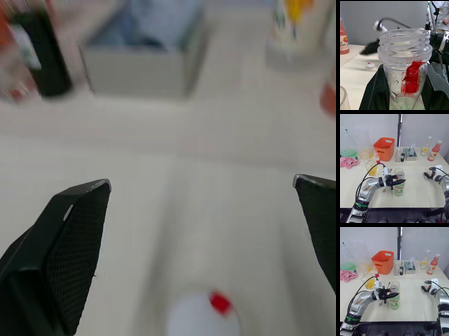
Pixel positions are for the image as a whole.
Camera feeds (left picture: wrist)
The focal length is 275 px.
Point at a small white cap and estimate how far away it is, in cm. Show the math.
Position in the image: (202, 317)
Endpoints: (167, 313), (236, 313)
Size in pixels = 236 − 167 = 69 px
Real size ≈ 3.4 cm
Distance = focal length × real size ÷ size in pixels = 275 × 3.4 ÷ 69 = 13.6 cm
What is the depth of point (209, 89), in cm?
29.3
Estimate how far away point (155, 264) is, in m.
0.164
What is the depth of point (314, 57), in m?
0.325
